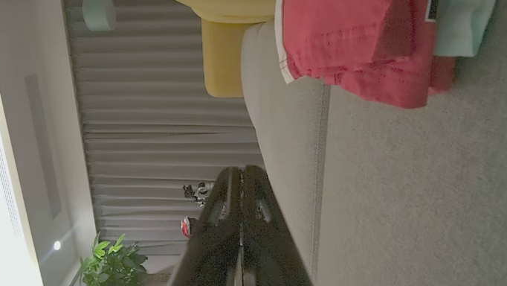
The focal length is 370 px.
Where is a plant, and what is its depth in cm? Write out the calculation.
Position in the image: (114, 270)
Edges: (82, 280), (141, 280)
Span in the image = 141 − 82 = 59 px
Actual span ≈ 57.7 cm
Depth = focal length × actual span ÷ span in the image = 370 × 57.7 ÷ 59 = 361.8 cm
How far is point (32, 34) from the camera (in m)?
3.510
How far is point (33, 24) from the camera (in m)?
3.510
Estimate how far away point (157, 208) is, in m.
4.260
